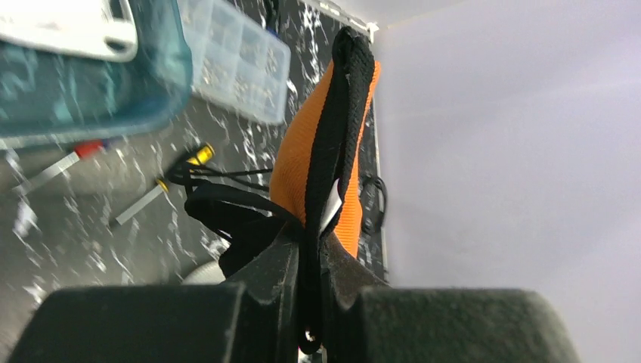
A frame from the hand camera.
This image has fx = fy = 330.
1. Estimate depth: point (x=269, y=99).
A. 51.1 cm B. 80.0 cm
A.
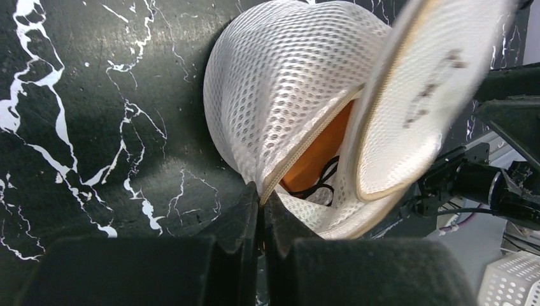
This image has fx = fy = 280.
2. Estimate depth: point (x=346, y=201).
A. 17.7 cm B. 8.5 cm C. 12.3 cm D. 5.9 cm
A.
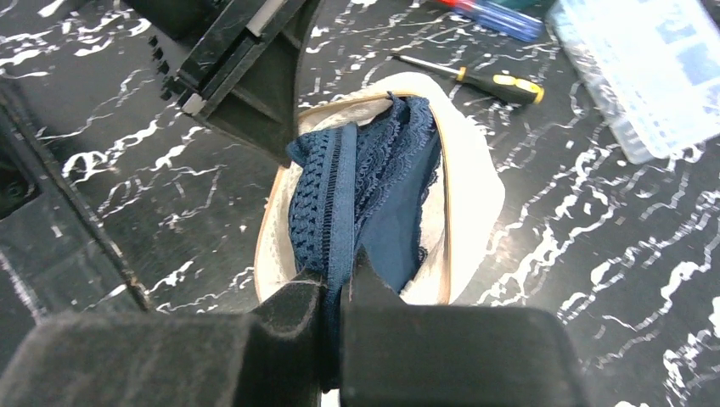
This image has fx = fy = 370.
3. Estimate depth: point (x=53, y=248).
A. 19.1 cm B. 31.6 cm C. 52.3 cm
B.
